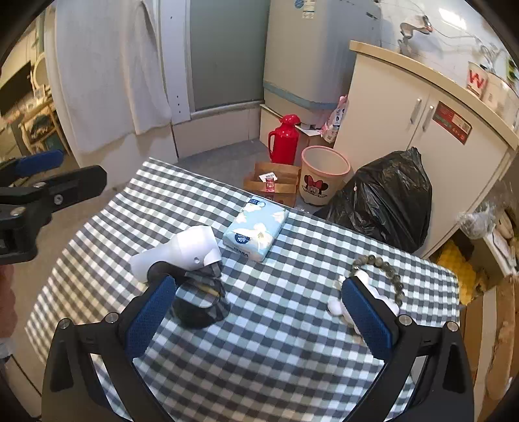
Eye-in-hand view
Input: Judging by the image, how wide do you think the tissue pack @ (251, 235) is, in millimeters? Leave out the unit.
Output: 52
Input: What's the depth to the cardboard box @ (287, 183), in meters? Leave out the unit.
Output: 0.728
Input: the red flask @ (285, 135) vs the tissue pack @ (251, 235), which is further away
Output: red flask
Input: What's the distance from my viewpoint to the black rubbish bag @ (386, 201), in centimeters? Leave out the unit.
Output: 60.7
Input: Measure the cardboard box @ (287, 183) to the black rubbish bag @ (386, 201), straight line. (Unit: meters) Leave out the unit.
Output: 0.372
